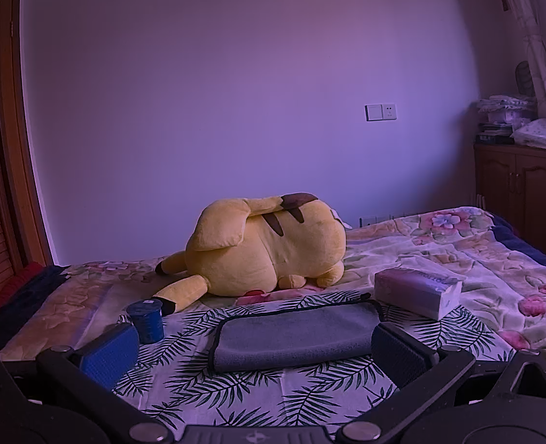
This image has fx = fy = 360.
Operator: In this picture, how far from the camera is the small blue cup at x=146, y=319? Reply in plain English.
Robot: Approximately 0.604m.
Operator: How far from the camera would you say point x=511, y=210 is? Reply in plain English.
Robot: Around 1.601m.
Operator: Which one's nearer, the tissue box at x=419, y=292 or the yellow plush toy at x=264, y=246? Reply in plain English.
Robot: It's the tissue box.
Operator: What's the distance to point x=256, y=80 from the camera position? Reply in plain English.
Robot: Depth: 1.764m.
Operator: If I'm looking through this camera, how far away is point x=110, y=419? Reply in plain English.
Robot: Around 0.060m.
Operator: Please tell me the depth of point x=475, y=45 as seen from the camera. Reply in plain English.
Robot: About 1.755m.
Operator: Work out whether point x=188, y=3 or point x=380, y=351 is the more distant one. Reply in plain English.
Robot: Point x=188, y=3 is further.
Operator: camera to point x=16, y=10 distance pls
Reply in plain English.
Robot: The depth is 1.459m.
